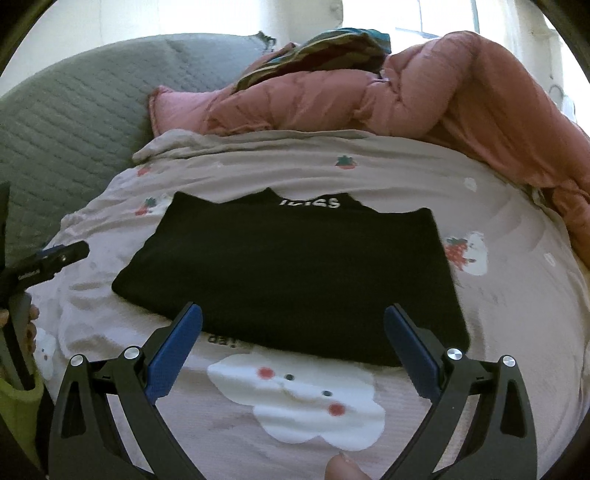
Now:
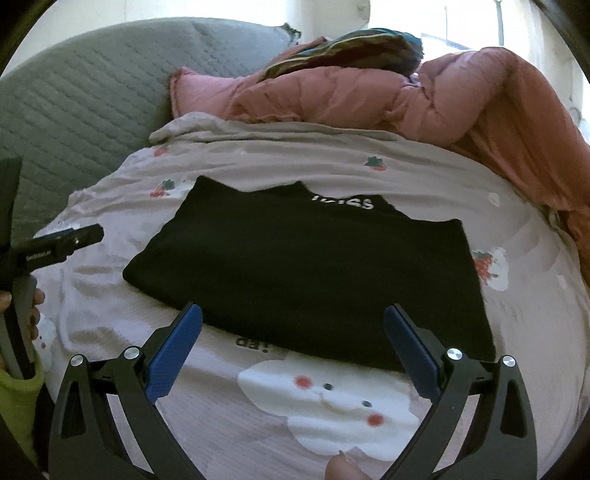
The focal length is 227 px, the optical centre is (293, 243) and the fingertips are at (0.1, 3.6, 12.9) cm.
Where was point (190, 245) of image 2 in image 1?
[168, 256]
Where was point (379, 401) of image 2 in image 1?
[340, 391]
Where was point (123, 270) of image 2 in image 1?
[112, 284]
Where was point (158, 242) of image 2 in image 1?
[142, 256]
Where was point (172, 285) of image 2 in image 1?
[155, 294]
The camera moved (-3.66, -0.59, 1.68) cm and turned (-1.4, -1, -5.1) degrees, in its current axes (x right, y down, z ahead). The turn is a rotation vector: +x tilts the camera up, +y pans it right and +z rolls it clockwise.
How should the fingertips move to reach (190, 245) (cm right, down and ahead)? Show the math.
Match in image 1: (168, 256)
Lens distortion: too large to triangulate
Estimated depth: about 24.3 cm
Right of the camera: about -11.9 cm
Down from the camera: about 0.3 cm
Offset = (right, down, depth) - fingertips = (-11.9, 0.3, 24.3) - (0.1, 3.6, 12.9) = (-12.0, -3.3, 11.4) cm
Is that point where the fingertips would close? no
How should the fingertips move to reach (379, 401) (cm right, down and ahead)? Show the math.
Match in image 1: (340, 391)
Lens distortion: too large to triangulate
Estimated depth: about 13.6 cm
Right of the camera: about 6.8 cm
Down from the camera: about 12.4 cm
Offset = (right, down, depth) - fingertips = (6.8, 12.4, 13.6) - (0.1, 3.6, 12.9) = (6.7, 8.8, 0.7) cm
Is that point where the fingertips would close? no
